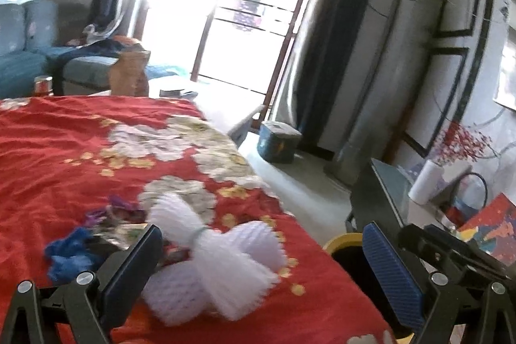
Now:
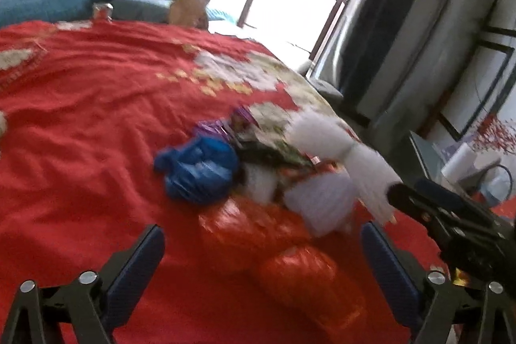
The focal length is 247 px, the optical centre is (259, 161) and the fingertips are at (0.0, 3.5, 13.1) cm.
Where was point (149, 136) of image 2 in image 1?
[45, 228]
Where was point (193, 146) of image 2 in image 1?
[70, 239]
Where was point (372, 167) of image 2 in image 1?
[215, 256]
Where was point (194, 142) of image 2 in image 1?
[72, 234]
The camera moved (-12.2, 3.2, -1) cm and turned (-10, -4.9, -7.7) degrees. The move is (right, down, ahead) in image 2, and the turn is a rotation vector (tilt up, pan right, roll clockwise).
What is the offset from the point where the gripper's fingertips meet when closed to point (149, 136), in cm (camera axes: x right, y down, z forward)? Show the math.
Same point in image 1: (45, 228)
Lens distortion: too large to triangulate
Estimated depth ≈ 23.3 cm
Right of the camera ≈ -11.2 cm
Down from the camera ≈ -2.5 cm
From the fingertips = (right, down, depth) - fingertips = (-11.2, -2.5, 23.3) - (0.0, 3.5, 13.1) = (-11.2, -6.0, 10.2) cm
If I closed now, would that point be between the fingertips? no
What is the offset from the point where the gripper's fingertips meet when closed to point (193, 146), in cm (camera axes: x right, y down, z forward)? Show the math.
Same point in image 1: (70, 239)
Lens distortion: too large to triangulate
Estimated depth ≈ 22.2 cm
Right of the camera ≈ -6.1 cm
Down from the camera ≈ -1.3 cm
From the fingertips = (right, down, depth) - fingertips = (-6.1, -1.3, 22.2) - (0.0, 3.5, 13.1) = (-6.1, -4.8, 9.1) cm
If I closed now, would that point be between the fingertips? no
